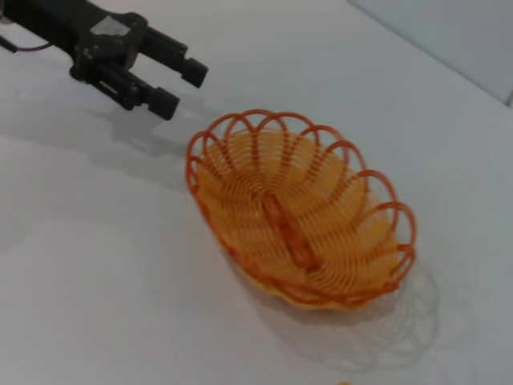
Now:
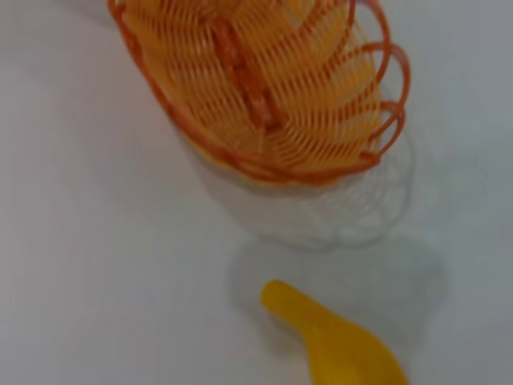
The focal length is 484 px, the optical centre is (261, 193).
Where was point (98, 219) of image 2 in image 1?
[173, 343]
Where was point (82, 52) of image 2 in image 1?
[166, 220]
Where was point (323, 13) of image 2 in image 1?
[345, 186]
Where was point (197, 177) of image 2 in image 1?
[253, 309]
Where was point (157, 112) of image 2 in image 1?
[221, 260]
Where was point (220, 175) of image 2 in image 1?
[271, 307]
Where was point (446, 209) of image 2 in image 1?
[473, 337]
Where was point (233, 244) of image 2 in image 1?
[284, 364]
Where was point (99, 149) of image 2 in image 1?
[176, 289]
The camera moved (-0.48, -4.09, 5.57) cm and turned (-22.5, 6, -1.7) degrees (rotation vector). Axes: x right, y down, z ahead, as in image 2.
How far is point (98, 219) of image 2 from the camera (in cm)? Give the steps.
Same point in image 1: (173, 343)
Lens distortion: small
With the camera's turn undone = (173, 343) rotated by (22.5, -6, 1.7) degrees = (122, 146)
Disparity in y = 146 - 219 = -73 px
Pixels from centre = 146 - 193 = -47 px
Depth = (focal length * move down - pixels from centre * move ahead) / disparity = (484 * (-4.09) - (-47) * 5.57) / (-73) = (-1979.56 - (-261.79)) / (-73) = -1717.77 / (-73) = 23.5 cm
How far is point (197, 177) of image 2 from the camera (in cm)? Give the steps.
Same point in image 1: (253, 309)
Lens distortion: small
With the camera's turn undone = (253, 309) rotated by (22.5, -6, 1.7) degrees = (201, 115)
Disparity in y = 115 - 177 = -62 px
Pixels from centre = 115 - 193 = -78 px
Depth = (focal length * move down - pixels from centre * move ahead) / disparity = (484 * (-4.09) - (-78) * 5.57) / (-62) = (-1979.56 - (-434.46)) / (-62) = -1545.1 / (-62) = 24.9 cm
